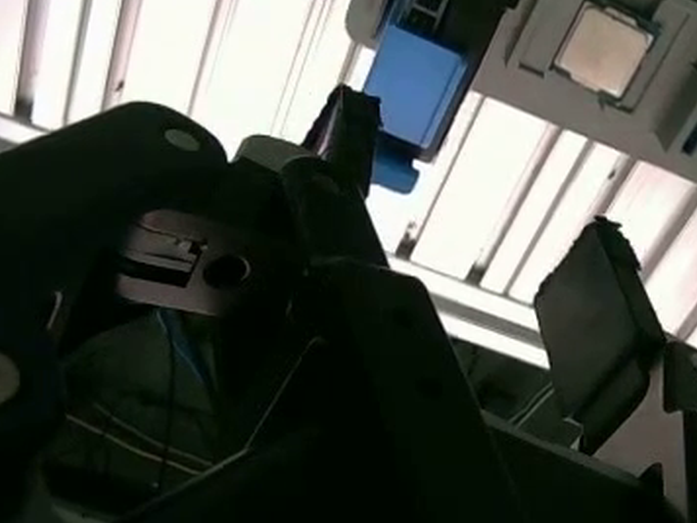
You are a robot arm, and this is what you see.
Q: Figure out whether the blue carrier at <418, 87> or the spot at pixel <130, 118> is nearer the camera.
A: The spot at pixel <130, 118>
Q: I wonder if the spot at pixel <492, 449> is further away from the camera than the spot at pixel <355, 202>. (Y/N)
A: N
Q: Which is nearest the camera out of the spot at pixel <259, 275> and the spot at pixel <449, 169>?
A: The spot at pixel <259, 275>
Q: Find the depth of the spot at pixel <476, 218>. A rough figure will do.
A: 39 cm
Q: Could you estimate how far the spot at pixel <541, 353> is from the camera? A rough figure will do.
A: 43 cm
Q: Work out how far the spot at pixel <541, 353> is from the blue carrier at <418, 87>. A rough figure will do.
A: 27 cm
